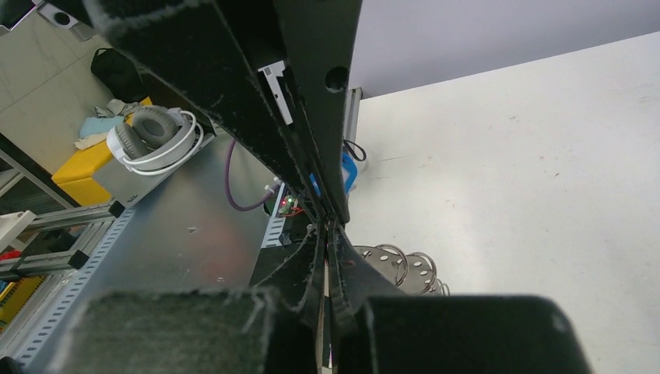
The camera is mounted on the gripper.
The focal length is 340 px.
Q1. how far behind point [296, 53], depth-wise, is point [451, 223]?
A1. I'd say 329 mm.

Q2. how far behind point [206, 26], depth-wise, is point [463, 206]?
A2. I'd say 358 mm.

Q3. how far behind point [351, 111], depth-wise, is point [136, 86]?
A3. I'd say 1806 mm.

Q4. What's the camera's distance to point [138, 238]?
A4. It's about 610 mm away.

Q5. If you stretched a string from point [351, 111] straight to point [463, 206], how long would it be?
A5. The distance is about 337 mm.

Q6. Taking depth into account, what's the distance between point [136, 86] and point [206, 26]?
A6. Roughly 2902 mm in a straight line.

